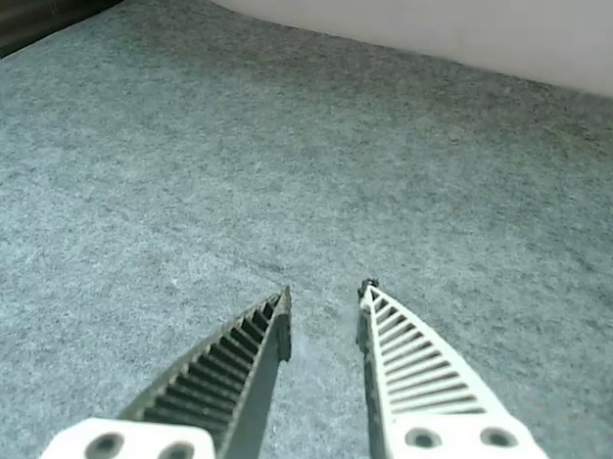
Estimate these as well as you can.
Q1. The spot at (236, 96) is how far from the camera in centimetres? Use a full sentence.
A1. From the lens, the spot at (236, 96) is about 38.4 cm away.

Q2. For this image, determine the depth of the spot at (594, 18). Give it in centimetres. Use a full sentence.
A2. From the lens, the spot at (594, 18) is about 35.9 cm away.

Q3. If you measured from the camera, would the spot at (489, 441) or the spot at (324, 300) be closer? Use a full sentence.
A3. Between the spot at (324, 300) and the spot at (489, 441), the nearer to the camera turns out to be the spot at (489, 441).

